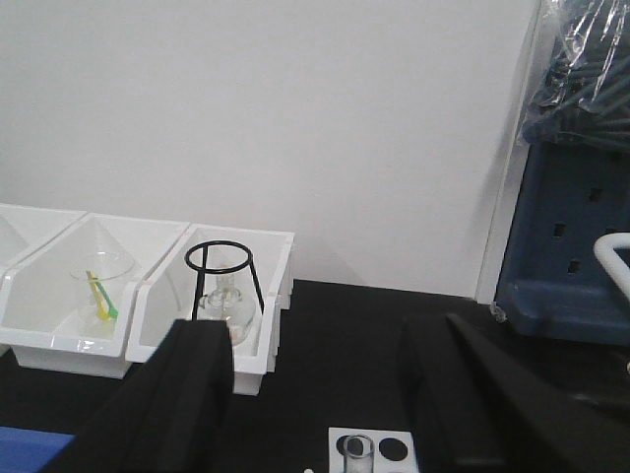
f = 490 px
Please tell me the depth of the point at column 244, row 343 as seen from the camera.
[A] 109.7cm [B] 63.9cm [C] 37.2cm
B
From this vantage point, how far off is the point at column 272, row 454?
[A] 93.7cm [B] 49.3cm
B
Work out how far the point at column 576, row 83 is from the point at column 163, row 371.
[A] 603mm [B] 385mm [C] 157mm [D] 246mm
A
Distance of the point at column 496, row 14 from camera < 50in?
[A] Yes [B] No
A
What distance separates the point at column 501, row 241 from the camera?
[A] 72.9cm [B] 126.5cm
A
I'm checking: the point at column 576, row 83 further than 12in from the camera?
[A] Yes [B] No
A
